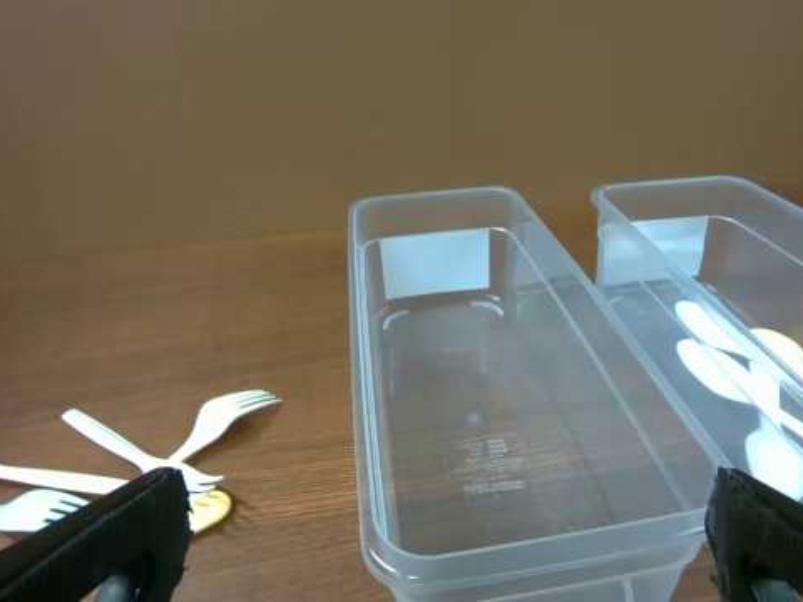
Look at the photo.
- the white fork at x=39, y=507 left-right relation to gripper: Left.
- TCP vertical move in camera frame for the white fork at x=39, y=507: Down.
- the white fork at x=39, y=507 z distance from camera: 289 mm.
